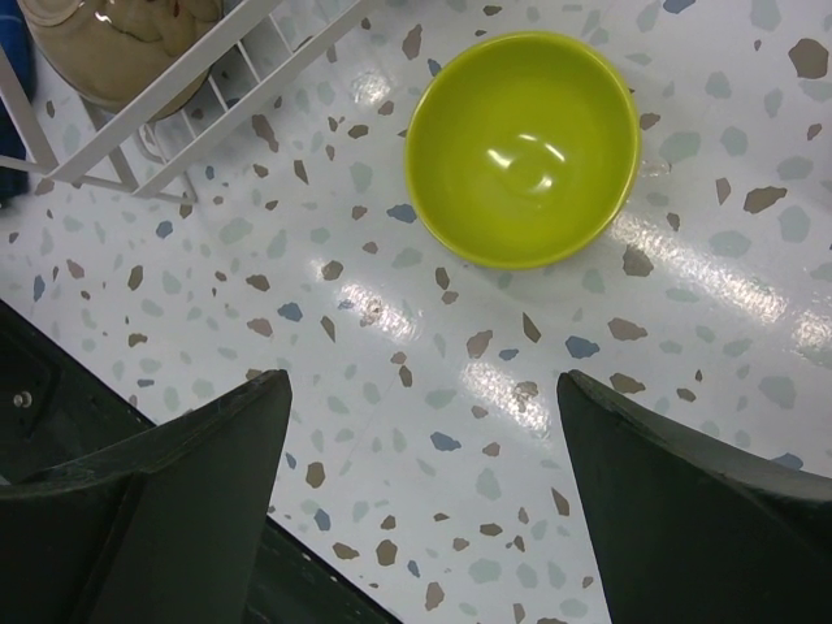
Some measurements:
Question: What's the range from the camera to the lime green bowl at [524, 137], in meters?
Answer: I'd say 0.274 m.

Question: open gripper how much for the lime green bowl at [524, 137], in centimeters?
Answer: 10.9 cm or so.

